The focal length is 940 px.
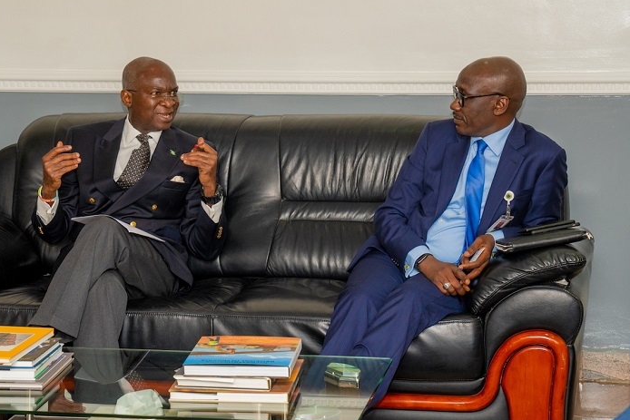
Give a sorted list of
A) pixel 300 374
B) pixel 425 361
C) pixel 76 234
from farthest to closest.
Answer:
pixel 76 234 > pixel 425 361 > pixel 300 374

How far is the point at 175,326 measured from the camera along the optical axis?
2.97 m

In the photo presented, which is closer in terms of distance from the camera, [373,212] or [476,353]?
[476,353]

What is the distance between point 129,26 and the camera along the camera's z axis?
3.90 metres

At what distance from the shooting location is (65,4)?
3928mm

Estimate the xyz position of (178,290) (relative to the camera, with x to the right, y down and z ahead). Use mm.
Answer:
(-473, 280, 3251)

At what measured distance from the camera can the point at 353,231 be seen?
3.42m

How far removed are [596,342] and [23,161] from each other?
2.35m

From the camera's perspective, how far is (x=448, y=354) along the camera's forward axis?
284cm

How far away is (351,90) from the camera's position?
384cm

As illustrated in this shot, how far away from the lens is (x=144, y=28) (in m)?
3.90

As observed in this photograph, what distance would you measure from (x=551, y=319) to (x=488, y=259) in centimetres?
28

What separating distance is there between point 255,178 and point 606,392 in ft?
5.09

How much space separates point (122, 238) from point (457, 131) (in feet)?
3.80

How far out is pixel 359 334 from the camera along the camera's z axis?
2.82 m

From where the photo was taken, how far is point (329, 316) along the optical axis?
2932 millimetres

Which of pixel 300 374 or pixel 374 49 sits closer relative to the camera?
pixel 300 374

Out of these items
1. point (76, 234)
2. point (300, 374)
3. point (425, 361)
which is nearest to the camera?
point (300, 374)

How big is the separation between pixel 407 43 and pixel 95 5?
1.30m

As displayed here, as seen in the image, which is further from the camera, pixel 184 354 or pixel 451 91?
pixel 451 91

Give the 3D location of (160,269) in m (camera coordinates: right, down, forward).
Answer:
(-0.52, 0.20, 3.15)

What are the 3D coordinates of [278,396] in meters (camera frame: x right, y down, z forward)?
(-0.08, 0.42, 2.09)

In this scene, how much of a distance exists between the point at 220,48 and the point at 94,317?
4.78 ft
